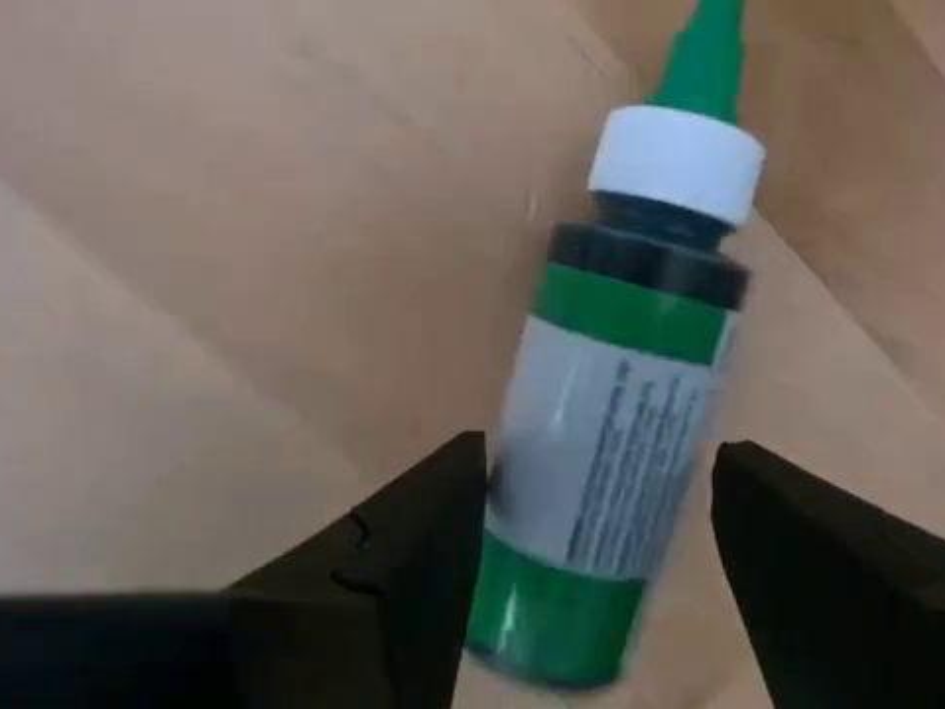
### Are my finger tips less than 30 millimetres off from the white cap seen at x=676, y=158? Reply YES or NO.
NO

